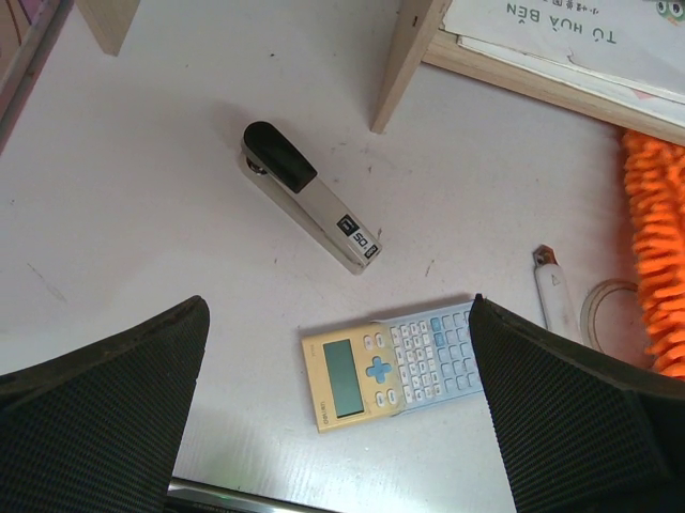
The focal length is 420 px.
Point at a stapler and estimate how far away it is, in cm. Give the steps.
Location: (272, 162)
Endpoints: (244, 135), (371, 261)
Size in the image = √((371 - 244)² + (261 - 135)²) = 179 px
Real size ≈ 14.1 cm
Distance = focal length × real size / size in the image = 420 × 14.1 / 179 = 33.1 cm
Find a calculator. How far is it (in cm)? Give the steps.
Location: (396, 366)
Endpoints: (384, 321), (405, 412)
Size in the image = √((405 - 384)² + (412 - 321)²) = 93 px
Real size ≈ 7.6 cm
Distance = focal length × real size / size in the image = 420 × 7.6 / 93 = 34.3 cm
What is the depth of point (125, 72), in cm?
37.7
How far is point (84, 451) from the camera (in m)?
0.08
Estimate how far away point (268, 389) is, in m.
0.34
